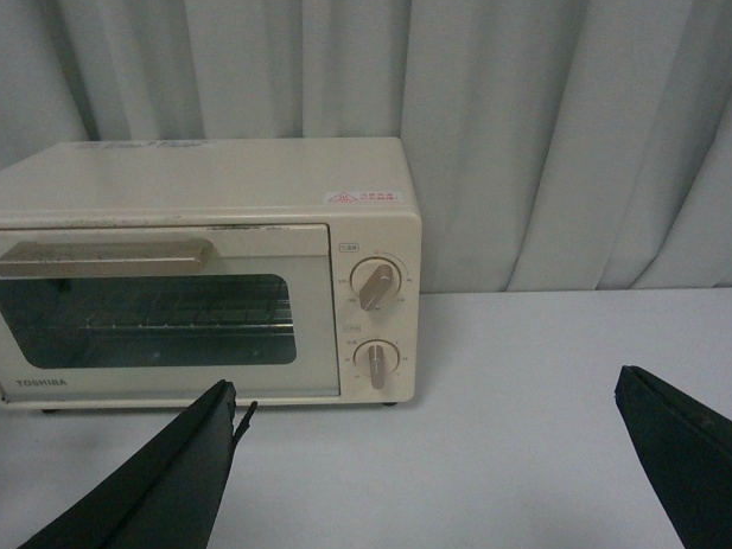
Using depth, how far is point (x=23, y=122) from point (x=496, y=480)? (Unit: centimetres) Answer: 55.6 centimetres
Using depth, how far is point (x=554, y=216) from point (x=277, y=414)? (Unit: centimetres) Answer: 36.0 centimetres
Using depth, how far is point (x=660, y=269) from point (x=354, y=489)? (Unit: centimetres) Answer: 46.4 centimetres
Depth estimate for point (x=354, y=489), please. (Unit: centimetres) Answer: 36.8 centimetres
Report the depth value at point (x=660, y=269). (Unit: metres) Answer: 0.580 metres
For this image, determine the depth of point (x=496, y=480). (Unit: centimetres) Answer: 37.4 centimetres
